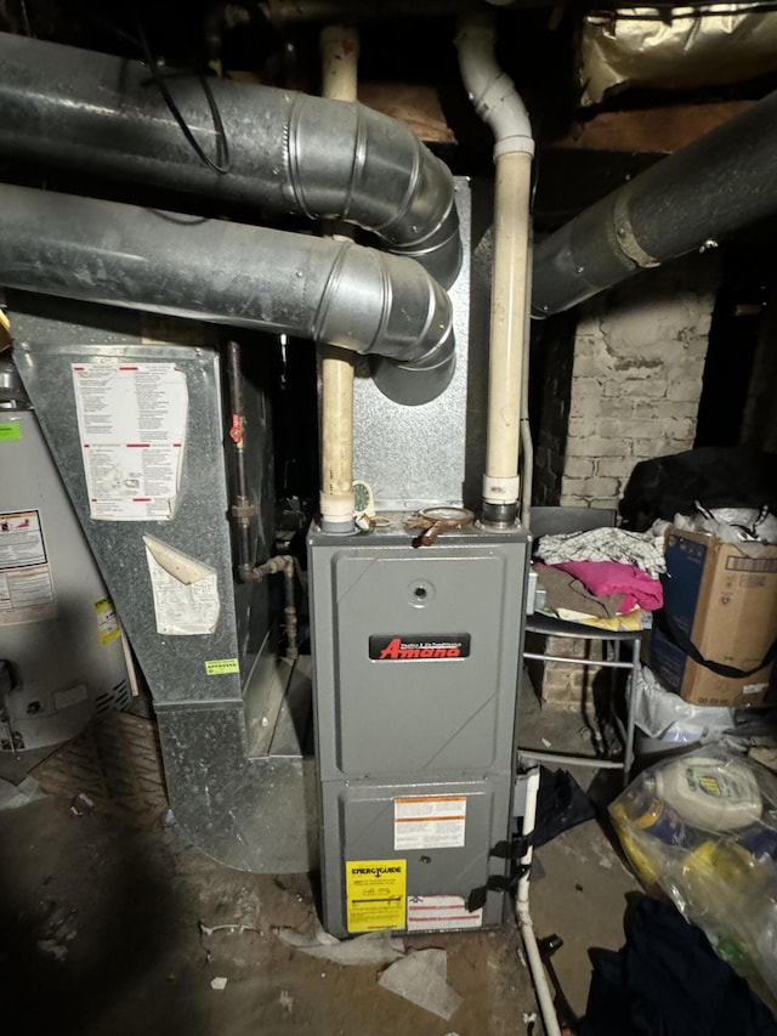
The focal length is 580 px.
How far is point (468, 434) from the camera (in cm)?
177.7
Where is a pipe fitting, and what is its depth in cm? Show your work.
Location: (492, 85)
Endpoints: (465, 15), (517, 151)
Apparent span = √((517 - 465)² + (151 - 15)²) = 146 px
Real span ≈ 33.4 cm
Depth = focal length × real span / apparent span = 580 × 33.4 / 146 = 132.7 cm
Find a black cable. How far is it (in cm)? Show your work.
Location: (179, 117)
Endpoints: (136, 15), (228, 170)
Apparent span = √((228 - 136)² + (170 - 15)²) = 180 px
Real span ≈ 37.2 cm
Depth = focal length × real span / apparent span = 580 × 37.2 / 180 = 119.9 cm
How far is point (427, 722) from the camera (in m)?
1.514
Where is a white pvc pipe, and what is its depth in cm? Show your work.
Location: (338, 357)
Endpoints: (338, 26), (338, 528)
Apparent span = 528 - 26 = 502 px
Real span ≈ 124.5 cm
Depth = focal length × real span / apparent span = 580 × 124.5 / 502 = 143.8 cm
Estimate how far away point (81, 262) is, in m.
1.242
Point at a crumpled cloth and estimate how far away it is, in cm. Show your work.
Location: (605, 548)
Endpoints: (537, 544), (663, 552)
Apparent span = √((663 - 537)² + (552 - 544)²) = 126 px
Real span ≈ 48.0 cm
Depth = focal length × real span / apparent span = 580 × 48.0 / 126 = 221.0 cm
